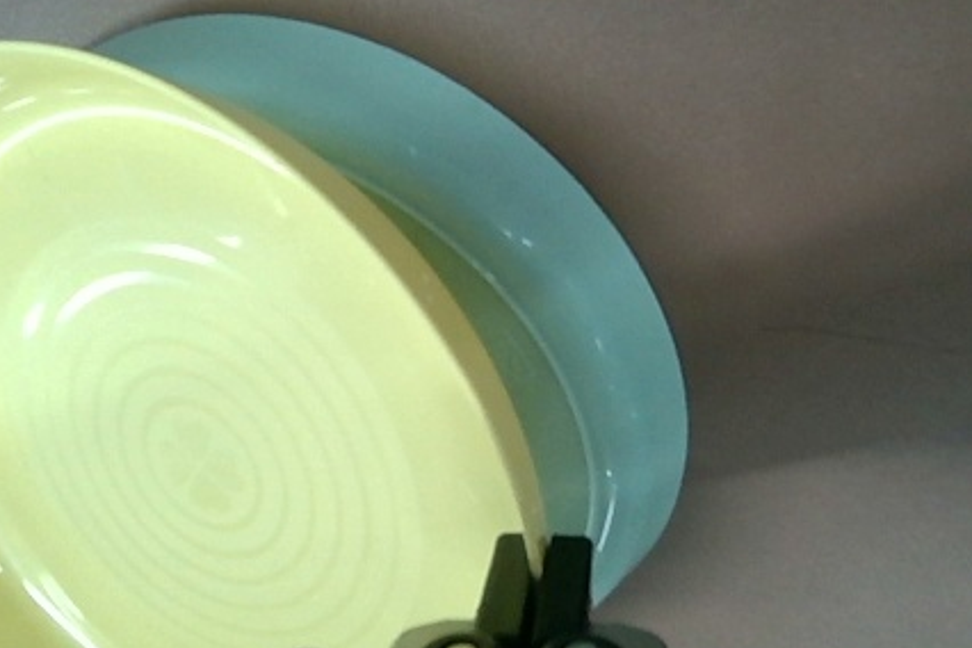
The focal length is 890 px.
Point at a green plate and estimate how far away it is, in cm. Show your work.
Pixel: (569, 325)
Edge pixels: (245, 14), (678, 489)
Size in pixels = √((678 − 245)² + (489 − 14)²) = 643 px
Physical size ≈ 13.5 cm
Distance from the camera = focal length × physical size ÷ size in pixels = 890 × 13.5 ÷ 643 = 18.7 cm
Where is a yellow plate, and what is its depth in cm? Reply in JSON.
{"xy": [147, 427], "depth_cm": 19.6}
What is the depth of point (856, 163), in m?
0.157
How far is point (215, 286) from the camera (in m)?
0.174
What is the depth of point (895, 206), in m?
0.159
